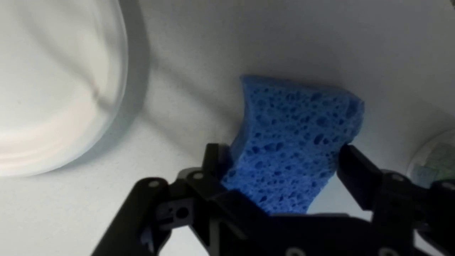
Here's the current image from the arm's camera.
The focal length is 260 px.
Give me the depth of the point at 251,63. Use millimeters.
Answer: 145 millimetres
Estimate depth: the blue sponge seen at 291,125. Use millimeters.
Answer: 136 millimetres
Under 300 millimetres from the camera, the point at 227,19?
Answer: yep
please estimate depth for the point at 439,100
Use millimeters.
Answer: 168 millimetres
